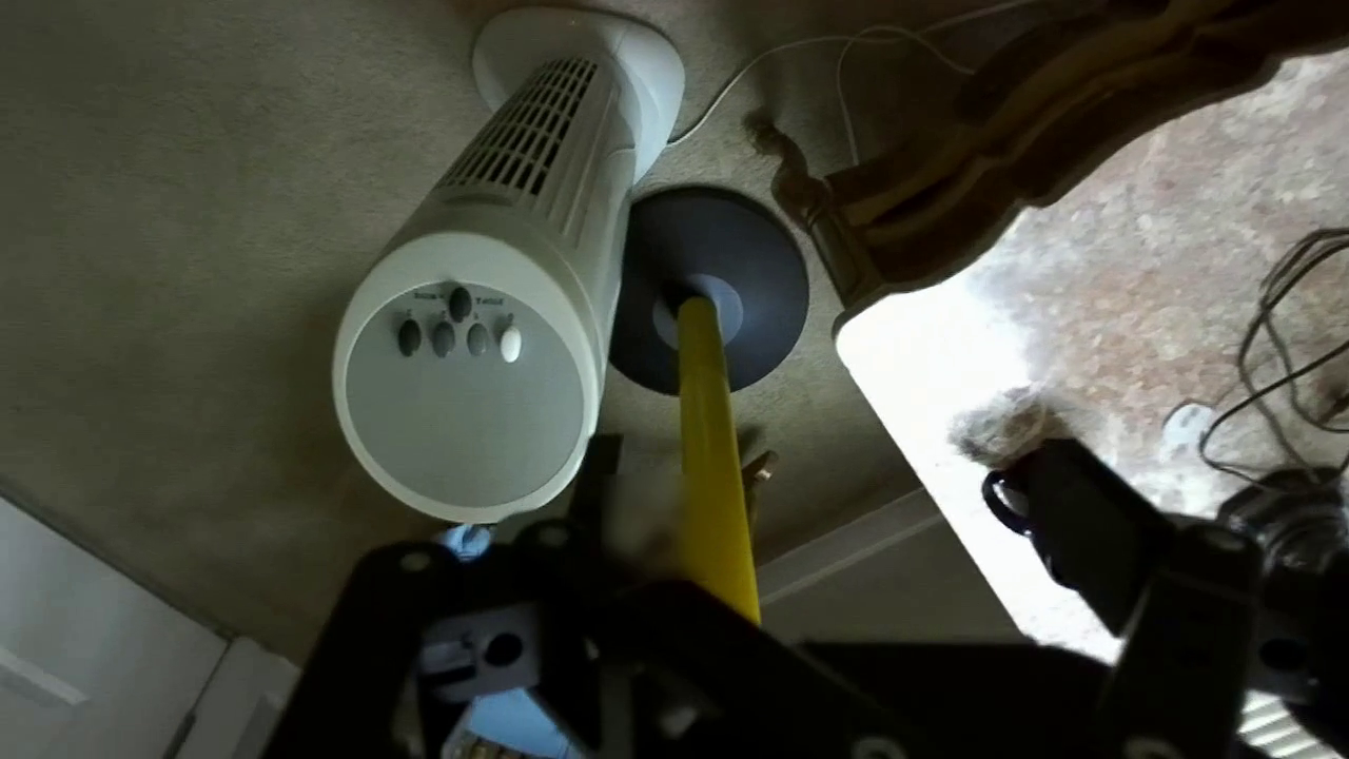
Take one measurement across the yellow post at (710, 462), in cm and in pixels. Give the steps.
Actual size ≈ 6.3 cm
Opposite edges: (683, 466), (739, 458)
Size in the image = √((739 - 683)² + (466 - 458)²) = 57 px
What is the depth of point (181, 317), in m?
1.20
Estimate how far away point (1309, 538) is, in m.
0.70
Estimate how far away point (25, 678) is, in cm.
126.0
